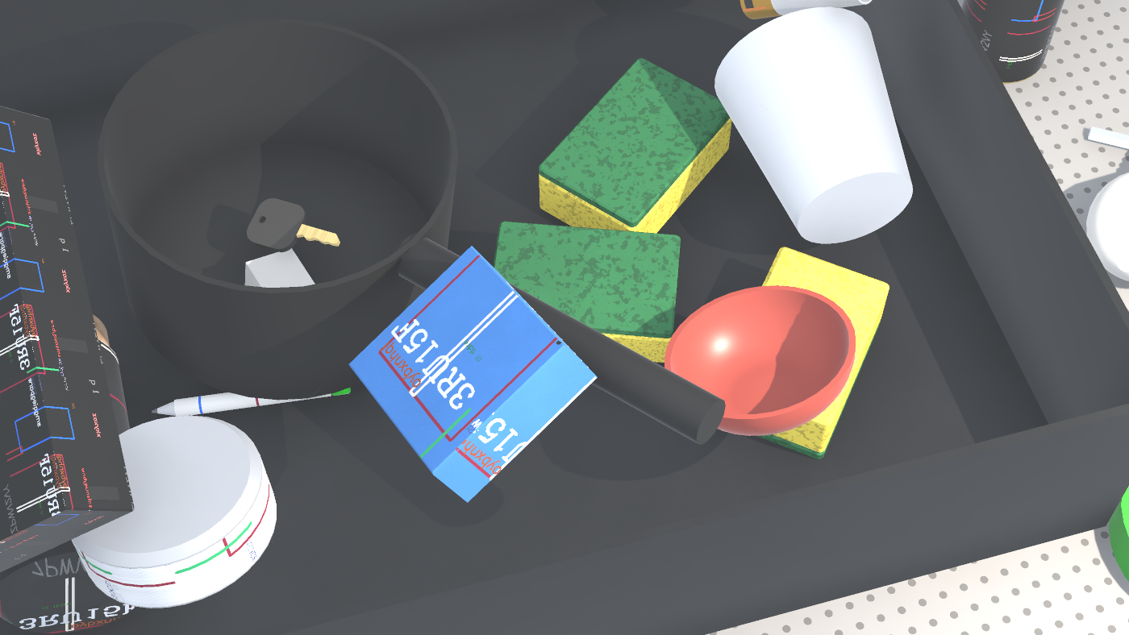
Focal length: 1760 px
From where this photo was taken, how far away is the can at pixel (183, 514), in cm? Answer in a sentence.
In camera coordinates, the can at pixel (183, 514) has a depth of 72.8 centimetres.
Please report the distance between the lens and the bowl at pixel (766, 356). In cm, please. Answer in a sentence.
From the lens, the bowl at pixel (766, 356) is about 85.2 centimetres away.
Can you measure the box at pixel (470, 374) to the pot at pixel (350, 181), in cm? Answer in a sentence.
Taking depth into account, the box at pixel (470, 374) and the pot at pixel (350, 181) are 23.7 centimetres apart.
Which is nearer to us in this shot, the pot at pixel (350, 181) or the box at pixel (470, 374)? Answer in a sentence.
For the pot at pixel (350, 181) versus the box at pixel (470, 374), closer to the camera is the box.
